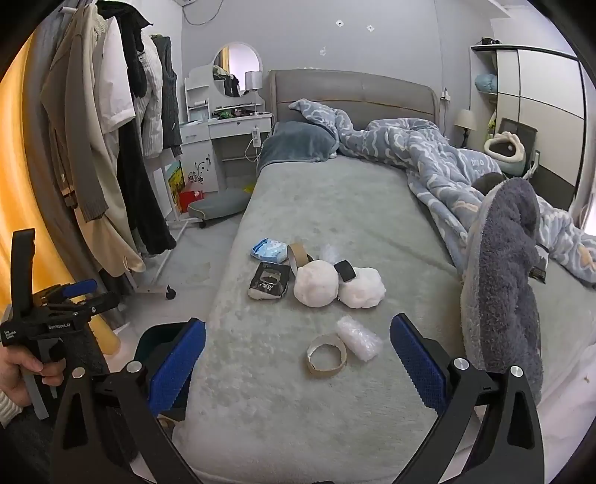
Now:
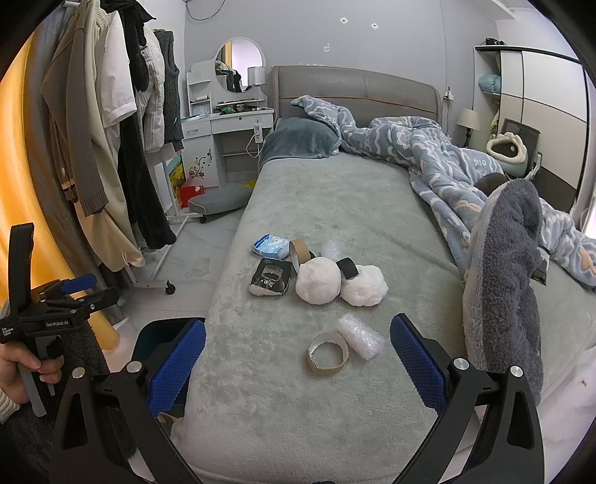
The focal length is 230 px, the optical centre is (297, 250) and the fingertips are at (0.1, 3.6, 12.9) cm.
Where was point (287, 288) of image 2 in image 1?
[285, 291]
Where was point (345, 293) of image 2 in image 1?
[343, 296]
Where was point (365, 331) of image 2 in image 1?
[363, 333]
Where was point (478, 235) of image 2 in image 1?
[475, 235]
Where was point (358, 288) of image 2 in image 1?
[356, 291]
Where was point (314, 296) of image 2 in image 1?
[312, 299]
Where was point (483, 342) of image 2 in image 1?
[480, 342]
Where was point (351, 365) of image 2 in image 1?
[349, 367]
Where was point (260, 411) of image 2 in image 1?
[260, 414]
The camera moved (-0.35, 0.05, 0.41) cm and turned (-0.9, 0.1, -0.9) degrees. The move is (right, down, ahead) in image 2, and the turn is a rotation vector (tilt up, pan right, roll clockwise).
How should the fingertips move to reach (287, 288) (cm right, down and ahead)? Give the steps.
Same point in image 1: (285, 291)
Lens distortion: small
Without the rotation = (285, 291) rotated by (0.9, -0.1, 0.9) degrees = (284, 287)
Disparity in x = 284 - 287 = -3 px, too small to triangulate
Depth by eye ≈ 34.0 cm
Right of the camera = (x - centre x) × depth / focal length = (287 - 297) × 34.0 / 230 = -1.5 cm
Down from the camera = (y - centre y) × depth / focal length = (288 - 250) × 34.0 / 230 = 5.6 cm
Offset = (right, down, depth) - fingertips = (-1.5, 5.6, 34.0) - (0.1, 3.6, 12.9) = (-1.6, 2.0, 21.1) cm
Between the fingers? no
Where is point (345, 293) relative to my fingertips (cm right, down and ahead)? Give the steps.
Same point in image 1: (343, 296)
Lens distortion: small
Without the rotation = (343, 296) rotated by (0.9, -0.1, 0.9) degrees = (342, 293)
Disparity in x = 342 - 345 = -3 px, too small to triangulate
Depth by eye ≈ 31.4 cm
Right of the camera ≈ 6.7 cm
Down from the camera ≈ 6.0 cm
Offset = (right, down, depth) - fingertips = (6.7, 6.0, 31.4) - (0.1, 3.6, 12.9) = (6.6, 2.4, 18.5) cm
Between the fingers? no
